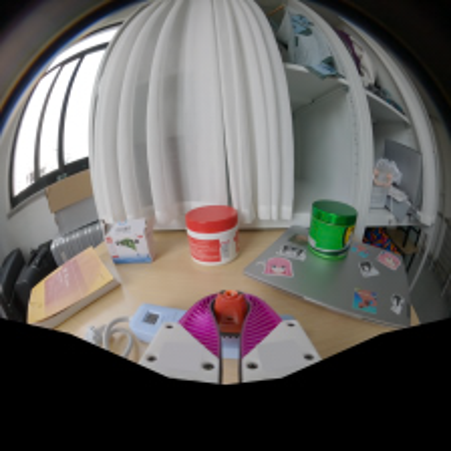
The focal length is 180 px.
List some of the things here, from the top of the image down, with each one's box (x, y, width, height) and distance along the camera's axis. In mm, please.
- green jar: [308, 199, 50, 61], 250 mm
- red and white jar: [185, 205, 53, 61], 284 mm
- cardboard box: [105, 219, 50, 45], 309 mm

